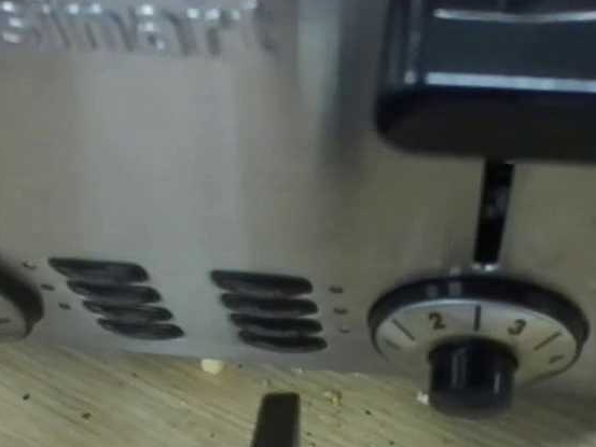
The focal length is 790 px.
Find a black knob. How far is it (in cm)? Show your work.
Position in the image: (472, 363)
Edges: (430, 379), (513, 379)
Size in the image = 513 - 430 = 83 px
Real size ≈ 1.9 cm
Distance = focal length × real size / size in the image = 790 × 1.9 / 83 = 18.1 cm
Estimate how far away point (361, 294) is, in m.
0.18
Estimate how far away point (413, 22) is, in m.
0.09
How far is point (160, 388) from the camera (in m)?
0.24
